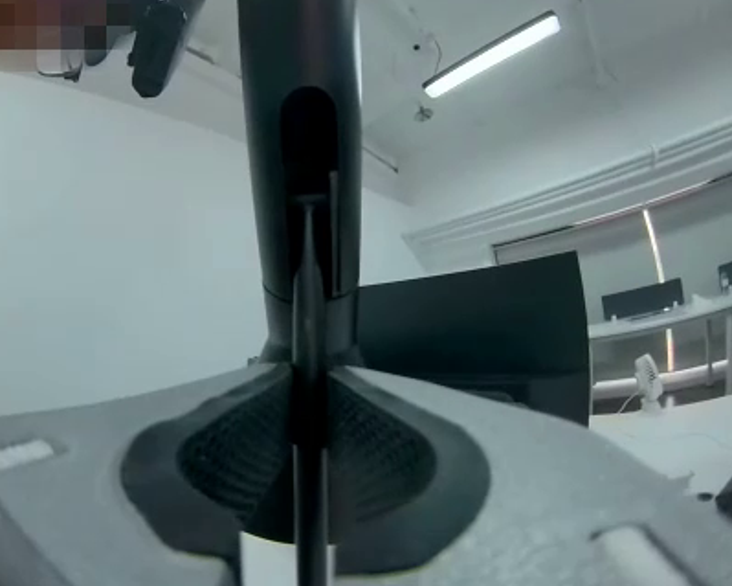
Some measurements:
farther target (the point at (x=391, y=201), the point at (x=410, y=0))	The point at (x=391, y=201)
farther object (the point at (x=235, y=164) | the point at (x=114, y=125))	The point at (x=235, y=164)
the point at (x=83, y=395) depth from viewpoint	0.89 m
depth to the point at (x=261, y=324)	1.78 m
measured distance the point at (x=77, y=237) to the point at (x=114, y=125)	0.80 m
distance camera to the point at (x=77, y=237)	0.91 m
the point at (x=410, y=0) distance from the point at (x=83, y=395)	3.51 m
